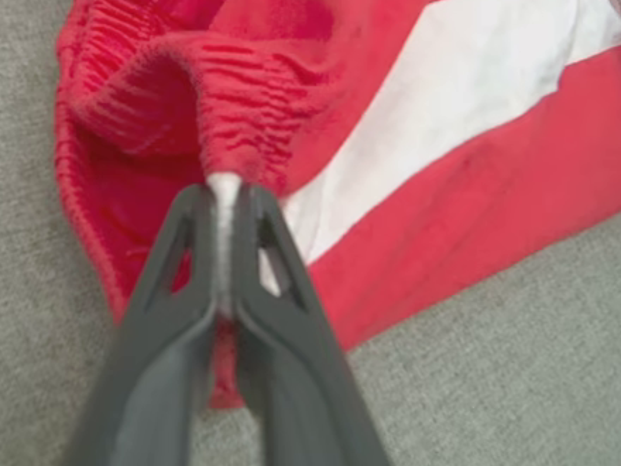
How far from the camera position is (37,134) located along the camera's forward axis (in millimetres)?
140

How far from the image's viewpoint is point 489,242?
0.668 ft

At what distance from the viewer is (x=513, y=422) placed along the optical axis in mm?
197

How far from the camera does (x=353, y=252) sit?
0.151 m

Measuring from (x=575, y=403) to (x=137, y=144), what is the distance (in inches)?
6.09

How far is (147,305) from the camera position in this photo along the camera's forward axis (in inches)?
3.11

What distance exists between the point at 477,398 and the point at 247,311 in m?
0.127

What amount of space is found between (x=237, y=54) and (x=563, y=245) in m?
0.161

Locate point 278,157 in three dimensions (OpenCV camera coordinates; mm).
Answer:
(-5, -12, 110)

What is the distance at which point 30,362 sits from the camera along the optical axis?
0.405ft

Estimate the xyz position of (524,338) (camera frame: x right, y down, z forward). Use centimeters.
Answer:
(6.0, 2.9, 21.0)

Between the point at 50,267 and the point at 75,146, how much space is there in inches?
0.98

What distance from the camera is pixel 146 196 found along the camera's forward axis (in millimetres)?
136

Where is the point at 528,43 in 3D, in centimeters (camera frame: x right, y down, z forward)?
(6.7, -6.0, 22.2)

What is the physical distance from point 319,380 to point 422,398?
0.368ft

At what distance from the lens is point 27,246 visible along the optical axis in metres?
0.130

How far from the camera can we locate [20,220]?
0.131 meters

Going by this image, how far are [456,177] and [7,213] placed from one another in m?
0.111
